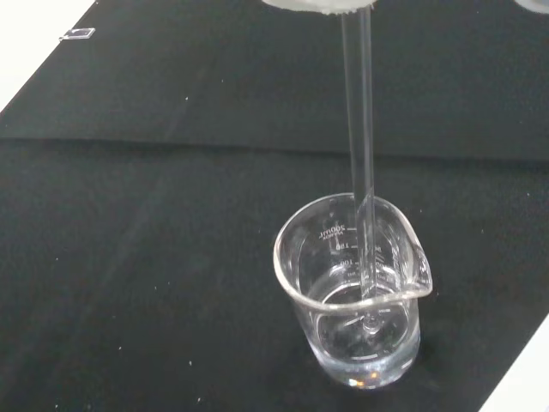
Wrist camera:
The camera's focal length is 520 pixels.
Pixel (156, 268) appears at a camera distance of 38.8 centimetres.
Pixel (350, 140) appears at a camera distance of 41.7 centimetres.
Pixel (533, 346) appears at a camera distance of 29.5 centimetres.
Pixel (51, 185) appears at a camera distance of 47.4 centimetres.
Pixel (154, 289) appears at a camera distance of 37.6 centimetres.
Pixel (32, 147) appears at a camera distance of 51.9 centimetres.
